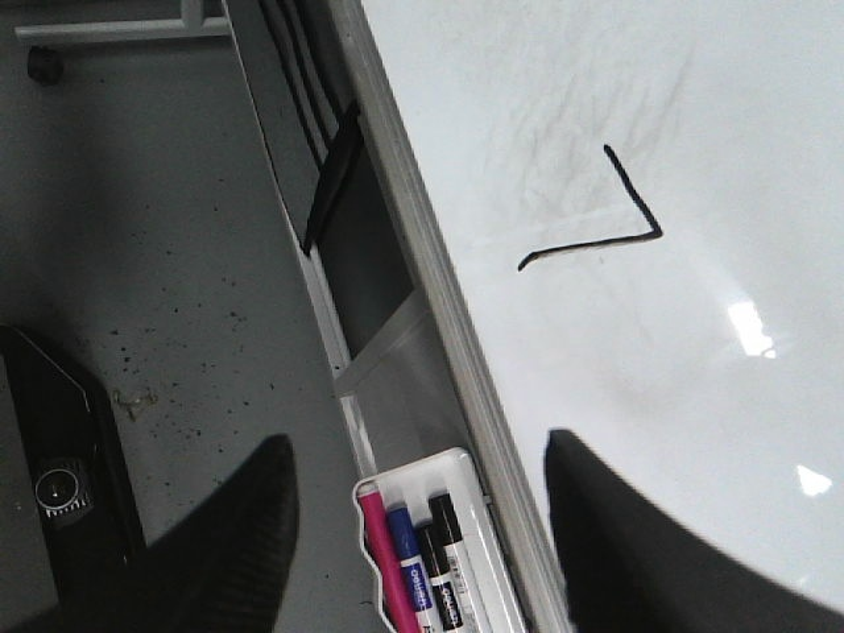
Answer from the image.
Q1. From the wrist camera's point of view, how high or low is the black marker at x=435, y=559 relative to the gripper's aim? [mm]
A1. 236 mm down.

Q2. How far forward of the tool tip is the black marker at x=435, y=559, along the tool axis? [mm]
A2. 240 mm.

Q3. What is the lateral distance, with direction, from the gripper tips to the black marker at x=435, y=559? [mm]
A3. 8 mm to the right.

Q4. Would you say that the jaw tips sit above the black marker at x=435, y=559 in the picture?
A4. Yes.

